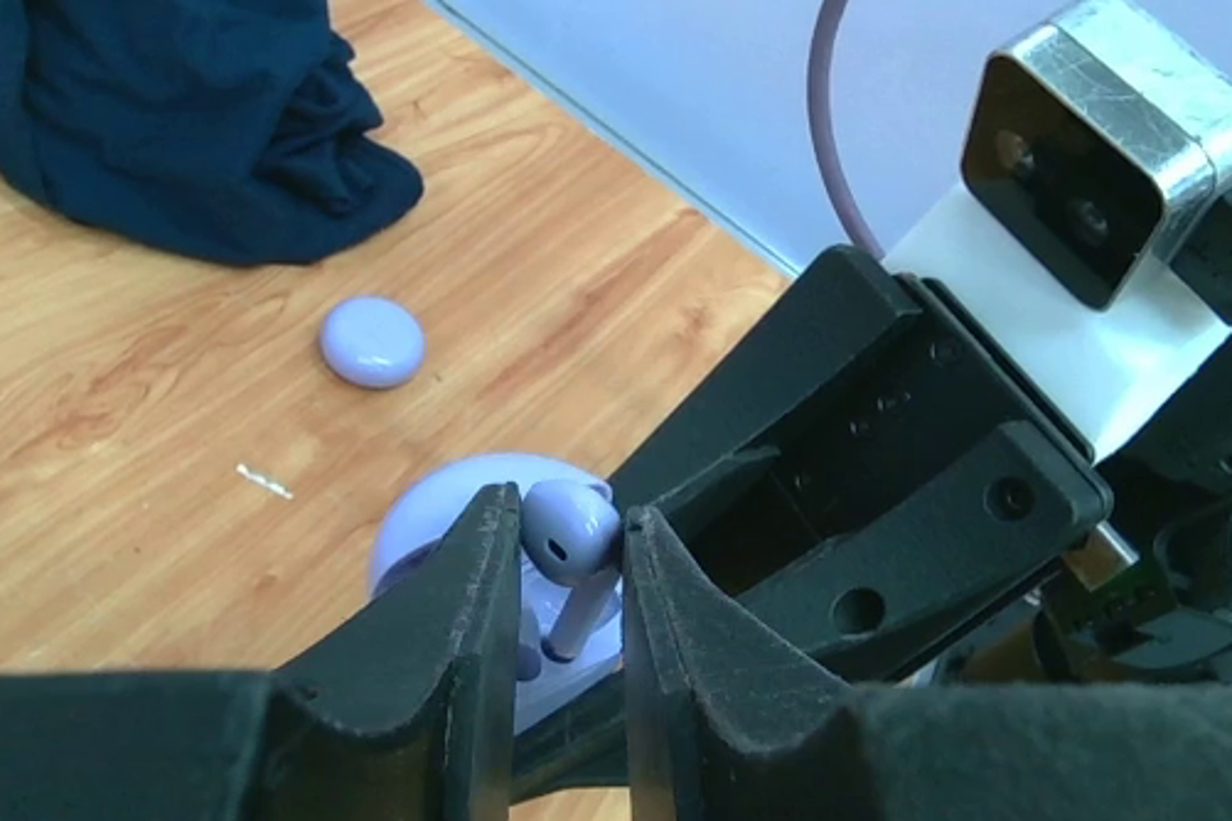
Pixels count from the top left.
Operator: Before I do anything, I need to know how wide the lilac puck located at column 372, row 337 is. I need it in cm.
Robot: 4.8
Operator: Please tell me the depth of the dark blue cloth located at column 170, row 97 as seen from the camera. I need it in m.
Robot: 0.435
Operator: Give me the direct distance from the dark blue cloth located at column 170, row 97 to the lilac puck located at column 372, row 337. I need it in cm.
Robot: 14.2
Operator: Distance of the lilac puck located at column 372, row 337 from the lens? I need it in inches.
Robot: 17.9
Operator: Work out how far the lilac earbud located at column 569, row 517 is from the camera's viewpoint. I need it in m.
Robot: 0.138
